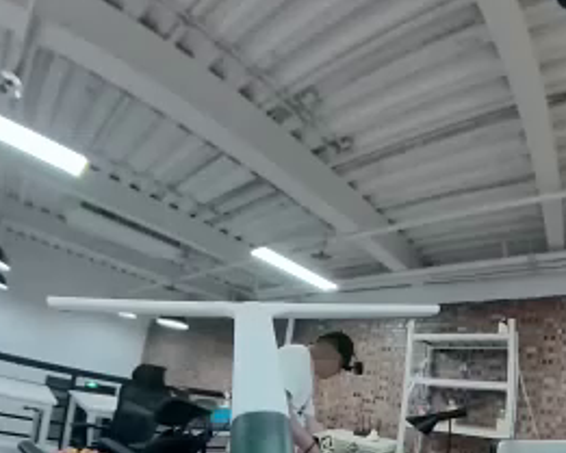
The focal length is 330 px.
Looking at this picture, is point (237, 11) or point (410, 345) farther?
point (410, 345)

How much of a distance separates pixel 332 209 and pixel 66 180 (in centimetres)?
264.4

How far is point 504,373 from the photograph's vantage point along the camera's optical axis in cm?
294.0

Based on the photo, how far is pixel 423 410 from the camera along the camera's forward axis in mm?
3255

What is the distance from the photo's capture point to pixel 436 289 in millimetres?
4003

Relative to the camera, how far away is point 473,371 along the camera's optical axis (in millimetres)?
3156

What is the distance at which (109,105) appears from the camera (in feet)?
7.833

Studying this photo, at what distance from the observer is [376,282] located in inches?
166.85

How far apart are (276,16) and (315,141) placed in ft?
3.465

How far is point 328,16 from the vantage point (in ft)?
5.431

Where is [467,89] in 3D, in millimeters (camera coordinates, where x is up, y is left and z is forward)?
(873, -1122, 1882)

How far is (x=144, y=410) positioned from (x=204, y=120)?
2.111m

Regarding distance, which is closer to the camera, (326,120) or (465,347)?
(326,120)

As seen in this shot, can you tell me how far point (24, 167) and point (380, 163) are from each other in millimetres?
3403

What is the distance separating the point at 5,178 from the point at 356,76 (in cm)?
433.0

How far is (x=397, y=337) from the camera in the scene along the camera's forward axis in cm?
409.0

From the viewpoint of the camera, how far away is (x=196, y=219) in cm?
403.0

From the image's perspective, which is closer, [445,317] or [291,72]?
[291,72]

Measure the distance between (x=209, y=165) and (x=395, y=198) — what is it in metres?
1.760

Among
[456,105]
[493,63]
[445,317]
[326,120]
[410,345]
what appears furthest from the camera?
[445,317]

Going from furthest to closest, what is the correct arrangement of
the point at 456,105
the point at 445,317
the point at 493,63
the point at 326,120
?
the point at 445,317 > the point at 326,120 > the point at 456,105 > the point at 493,63

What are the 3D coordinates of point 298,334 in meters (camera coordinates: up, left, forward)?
(-1.720, -0.254, 5.013)

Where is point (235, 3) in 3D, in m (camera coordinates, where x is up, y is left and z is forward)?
(1.208, 0.237, 1.642)
